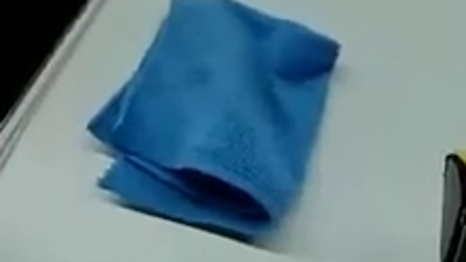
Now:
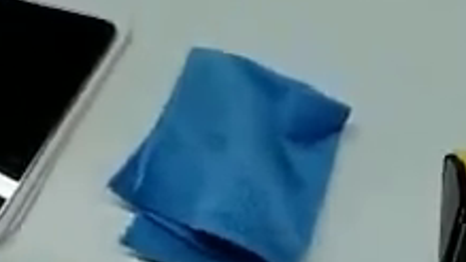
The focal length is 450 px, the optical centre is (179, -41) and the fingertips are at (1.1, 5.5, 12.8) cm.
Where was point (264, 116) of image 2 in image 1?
[252, 52]
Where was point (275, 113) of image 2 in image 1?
[263, 50]
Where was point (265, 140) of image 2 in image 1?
[253, 77]
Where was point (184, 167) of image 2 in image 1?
[167, 107]
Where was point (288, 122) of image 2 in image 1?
[276, 58]
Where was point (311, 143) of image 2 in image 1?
[301, 82]
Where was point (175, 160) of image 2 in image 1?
[158, 102]
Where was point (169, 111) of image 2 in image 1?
[152, 54]
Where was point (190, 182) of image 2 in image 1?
[174, 122]
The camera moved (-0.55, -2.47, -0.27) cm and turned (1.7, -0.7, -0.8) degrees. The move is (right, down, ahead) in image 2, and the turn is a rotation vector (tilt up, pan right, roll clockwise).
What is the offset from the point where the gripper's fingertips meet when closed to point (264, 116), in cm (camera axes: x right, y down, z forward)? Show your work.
Same point in image 1: (252, 52)
Lens distortion: too large to triangulate
Estimated depth ≈ 19.7 cm
Right of the camera ≈ 4.0 cm
Down from the camera ≈ 7.3 cm
Offset = (right, down, depth) - fingertips = (4.0, 7.3, 19.7) - (1.1, 5.5, 12.8) = (2.9, 1.8, 6.9) cm
Between the fingers? no
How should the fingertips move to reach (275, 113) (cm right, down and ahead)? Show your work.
Same point in image 1: (263, 50)
Lens distortion: too large to triangulate
Estimated depth ≈ 19.8 cm
Right of the camera ≈ 4.5 cm
Down from the camera ≈ 7.2 cm
Offset = (right, down, depth) - fingertips = (4.5, 7.2, 19.8) - (1.1, 5.5, 12.8) = (3.4, 1.7, 7.0) cm
Between the fingers? no
